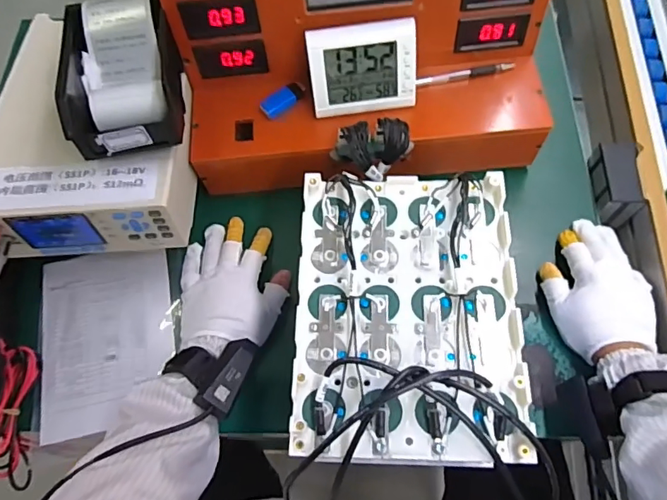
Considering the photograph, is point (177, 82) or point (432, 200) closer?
point (432, 200)

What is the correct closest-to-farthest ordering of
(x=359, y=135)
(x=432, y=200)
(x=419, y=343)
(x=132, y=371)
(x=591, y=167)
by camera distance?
(x=419, y=343)
(x=432, y=200)
(x=359, y=135)
(x=132, y=371)
(x=591, y=167)

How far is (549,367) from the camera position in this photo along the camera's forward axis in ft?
1.734

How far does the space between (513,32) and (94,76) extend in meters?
0.456

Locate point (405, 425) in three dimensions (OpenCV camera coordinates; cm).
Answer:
(5.4, 13.0, 37.4)

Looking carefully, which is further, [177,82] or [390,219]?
[177,82]

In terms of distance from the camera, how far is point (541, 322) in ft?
1.797

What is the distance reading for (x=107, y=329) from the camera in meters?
0.572

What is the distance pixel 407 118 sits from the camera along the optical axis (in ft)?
1.909

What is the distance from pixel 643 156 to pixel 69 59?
25.01 inches

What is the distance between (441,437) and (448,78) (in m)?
0.402

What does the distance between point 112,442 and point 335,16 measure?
0.457 meters

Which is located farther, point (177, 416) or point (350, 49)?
point (350, 49)

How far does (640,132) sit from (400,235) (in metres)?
0.372

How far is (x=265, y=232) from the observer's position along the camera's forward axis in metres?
0.603

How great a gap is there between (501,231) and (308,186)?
172 millimetres

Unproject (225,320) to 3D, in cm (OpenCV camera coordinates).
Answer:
(-11.3, 7.4, 52.8)

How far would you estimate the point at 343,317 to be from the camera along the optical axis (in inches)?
16.16

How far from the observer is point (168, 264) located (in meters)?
0.601

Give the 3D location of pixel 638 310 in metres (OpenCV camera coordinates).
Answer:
(0.313, 0.062, 0.516)

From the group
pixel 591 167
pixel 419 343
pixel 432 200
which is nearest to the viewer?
pixel 419 343

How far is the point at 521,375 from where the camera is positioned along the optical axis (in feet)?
1.221

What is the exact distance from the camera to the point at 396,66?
20.82 inches
